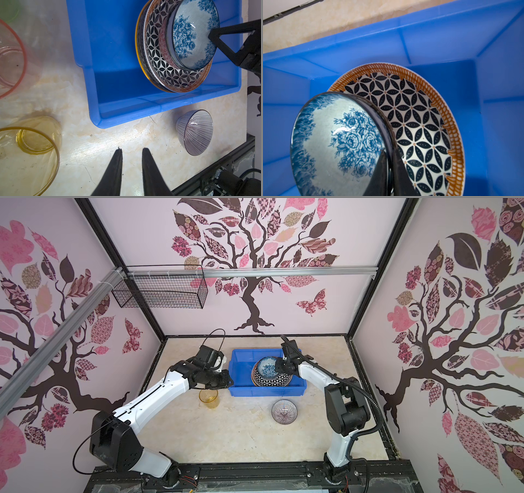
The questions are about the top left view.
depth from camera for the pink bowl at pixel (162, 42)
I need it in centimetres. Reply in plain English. I'd estimate 20cm.
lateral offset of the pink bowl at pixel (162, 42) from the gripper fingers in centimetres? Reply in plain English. Looks like 6cm to the right.
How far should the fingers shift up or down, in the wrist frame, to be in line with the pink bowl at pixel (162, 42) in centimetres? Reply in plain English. That's 8cm up, gripper frame.
